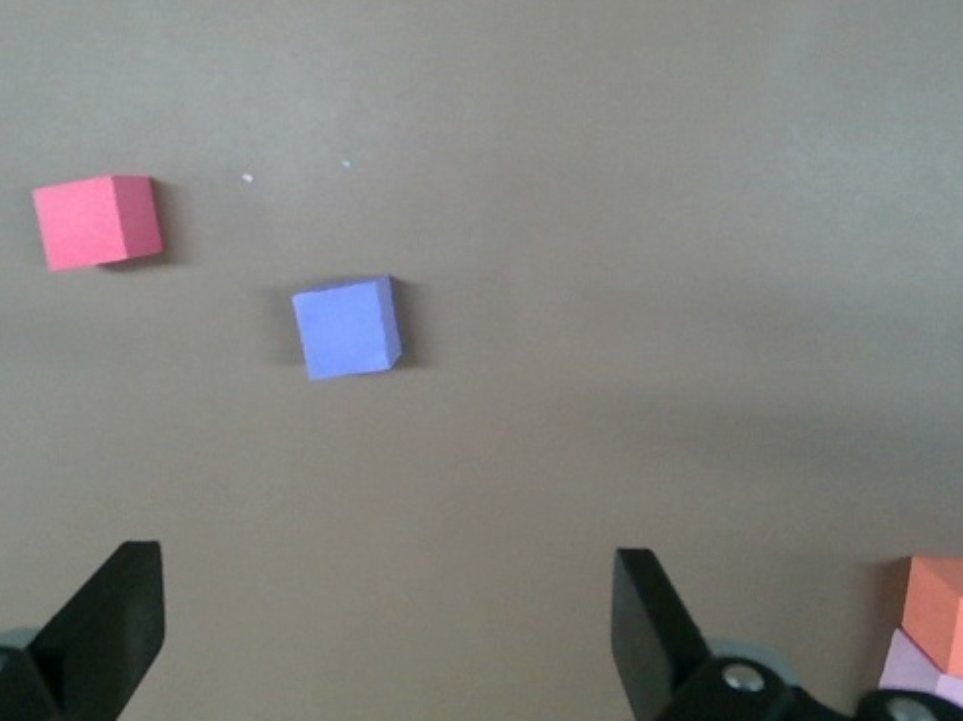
in-plane offset from the gripper's centerline to the light blue block	5.2 cm left, 0.2 cm up
remaining fingertip advance to the light blue block	37.4 cm
